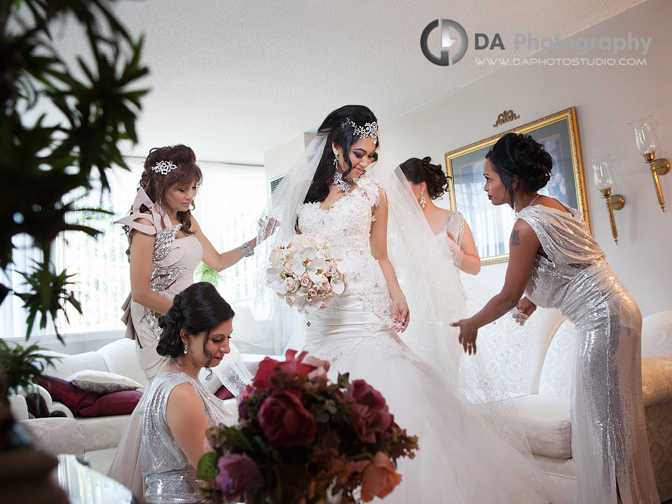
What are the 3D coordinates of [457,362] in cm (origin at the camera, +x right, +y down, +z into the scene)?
(61, 56, 283)

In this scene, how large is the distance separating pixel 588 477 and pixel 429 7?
3.45m

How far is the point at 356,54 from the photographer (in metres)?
5.11

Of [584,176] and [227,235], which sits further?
[227,235]

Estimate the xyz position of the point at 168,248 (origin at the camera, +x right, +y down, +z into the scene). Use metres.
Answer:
(-0.78, -0.02, 2.60)

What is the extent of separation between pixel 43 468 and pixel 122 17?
4.34 m

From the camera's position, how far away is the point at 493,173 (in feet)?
9.19

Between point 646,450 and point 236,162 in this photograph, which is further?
point 236,162

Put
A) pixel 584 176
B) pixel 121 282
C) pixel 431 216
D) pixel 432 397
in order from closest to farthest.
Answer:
pixel 432 397 < pixel 431 216 < pixel 584 176 < pixel 121 282

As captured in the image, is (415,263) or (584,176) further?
(584,176)

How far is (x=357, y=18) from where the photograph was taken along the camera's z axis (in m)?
4.48

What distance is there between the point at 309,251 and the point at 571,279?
1.18m

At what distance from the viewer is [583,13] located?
4567mm

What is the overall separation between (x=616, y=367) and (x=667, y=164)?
2.54m

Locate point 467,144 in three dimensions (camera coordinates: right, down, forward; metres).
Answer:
(1.38, -1.12, 5.89)

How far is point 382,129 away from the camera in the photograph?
23.1 feet

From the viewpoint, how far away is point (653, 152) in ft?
13.8

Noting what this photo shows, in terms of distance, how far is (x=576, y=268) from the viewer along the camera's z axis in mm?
2512

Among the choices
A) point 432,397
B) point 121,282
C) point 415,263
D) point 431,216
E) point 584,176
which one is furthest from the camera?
point 121,282

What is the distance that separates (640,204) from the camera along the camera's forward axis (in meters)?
4.47

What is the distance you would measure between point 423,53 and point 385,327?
3.40 meters

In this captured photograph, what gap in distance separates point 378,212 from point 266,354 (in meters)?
4.68

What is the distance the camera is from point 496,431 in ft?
8.56
